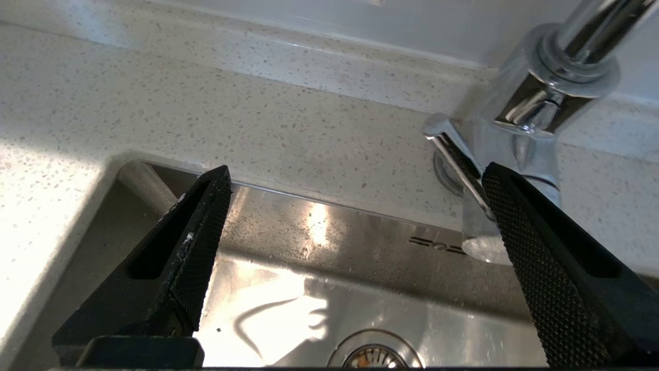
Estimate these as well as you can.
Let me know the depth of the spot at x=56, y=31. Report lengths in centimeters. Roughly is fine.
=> The depth is 30 cm.
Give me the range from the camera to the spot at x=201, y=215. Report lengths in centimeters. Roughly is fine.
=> Somewhere near 9 cm.
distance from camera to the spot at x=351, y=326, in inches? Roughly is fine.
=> Somewhere near 15 in.
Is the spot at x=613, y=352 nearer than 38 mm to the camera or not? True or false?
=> False
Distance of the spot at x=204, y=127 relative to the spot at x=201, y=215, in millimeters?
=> Approximately 196 mm.
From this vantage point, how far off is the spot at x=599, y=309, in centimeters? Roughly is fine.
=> That's 6 cm.
